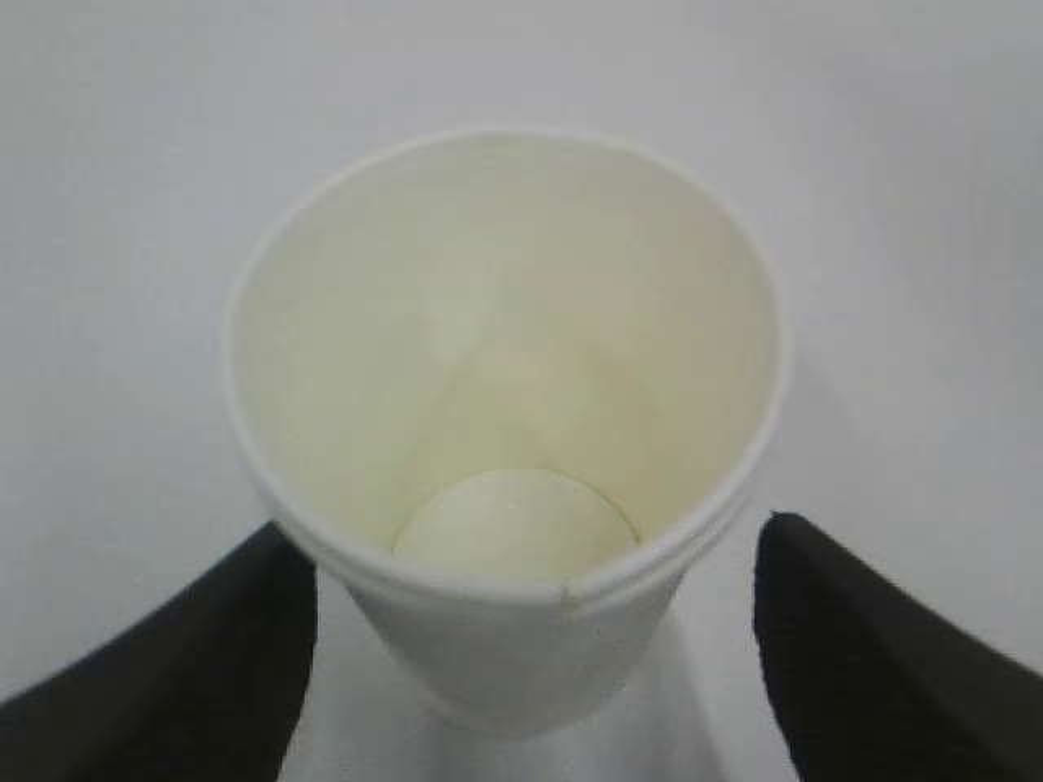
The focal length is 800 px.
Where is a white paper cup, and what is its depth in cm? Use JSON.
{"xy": [507, 491], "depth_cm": 17.6}
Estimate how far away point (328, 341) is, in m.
0.117
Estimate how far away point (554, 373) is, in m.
0.154
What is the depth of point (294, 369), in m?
0.107
